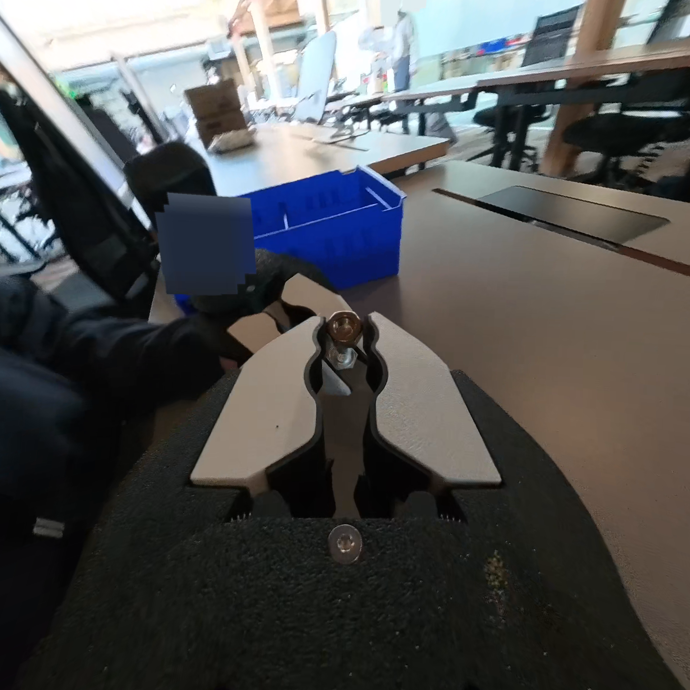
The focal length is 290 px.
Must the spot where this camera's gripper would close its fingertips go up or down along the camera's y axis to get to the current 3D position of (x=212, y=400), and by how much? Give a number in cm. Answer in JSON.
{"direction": "down", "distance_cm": 2.6}

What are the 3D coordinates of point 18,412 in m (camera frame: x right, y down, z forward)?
(-0.210, 0.044, 0.187)

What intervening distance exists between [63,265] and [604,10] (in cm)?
481.6

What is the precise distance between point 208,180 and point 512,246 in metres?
0.392

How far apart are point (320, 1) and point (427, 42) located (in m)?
1.787

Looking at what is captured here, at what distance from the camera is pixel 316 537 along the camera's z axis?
49 millimetres

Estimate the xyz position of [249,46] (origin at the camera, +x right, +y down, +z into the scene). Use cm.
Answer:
(-161.9, -504.4, 489.3)

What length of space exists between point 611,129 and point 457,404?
7.970ft

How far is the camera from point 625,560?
0.154 m

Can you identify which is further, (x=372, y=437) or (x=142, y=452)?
(x=142, y=452)

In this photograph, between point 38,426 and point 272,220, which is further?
point 272,220

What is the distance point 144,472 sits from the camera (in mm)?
64

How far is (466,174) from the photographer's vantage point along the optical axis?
662 mm

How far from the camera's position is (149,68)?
4.452 metres

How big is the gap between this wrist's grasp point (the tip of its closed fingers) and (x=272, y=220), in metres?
0.421

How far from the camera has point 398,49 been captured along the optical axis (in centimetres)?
399.6

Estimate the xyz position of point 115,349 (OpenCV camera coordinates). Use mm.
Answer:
(-224, 4, 282)

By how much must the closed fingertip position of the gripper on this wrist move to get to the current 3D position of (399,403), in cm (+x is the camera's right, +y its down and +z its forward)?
(1.5, 2.7, -6.2)

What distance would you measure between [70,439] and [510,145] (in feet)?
9.317

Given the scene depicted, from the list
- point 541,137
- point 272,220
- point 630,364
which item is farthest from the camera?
point 541,137

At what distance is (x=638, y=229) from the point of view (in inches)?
14.84

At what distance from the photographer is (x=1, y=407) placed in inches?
7.10

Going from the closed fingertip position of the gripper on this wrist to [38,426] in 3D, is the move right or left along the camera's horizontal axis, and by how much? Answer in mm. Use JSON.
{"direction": "left", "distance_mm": 202}

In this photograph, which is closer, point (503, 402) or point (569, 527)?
point (569, 527)

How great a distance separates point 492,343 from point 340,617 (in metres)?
0.283

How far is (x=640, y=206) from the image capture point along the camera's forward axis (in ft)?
1.374

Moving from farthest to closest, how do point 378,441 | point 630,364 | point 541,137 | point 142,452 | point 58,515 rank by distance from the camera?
1. point 541,137
2. point 142,452
3. point 630,364
4. point 58,515
5. point 378,441
